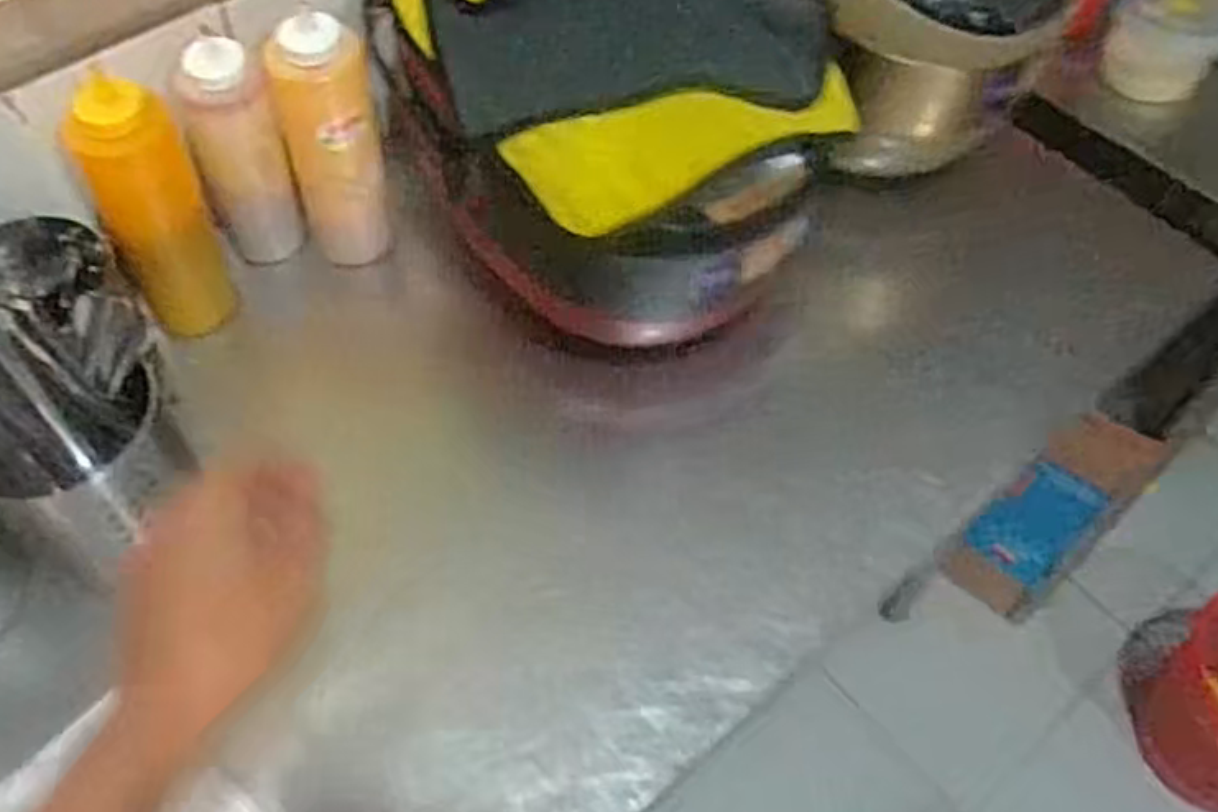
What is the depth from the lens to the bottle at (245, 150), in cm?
82.9
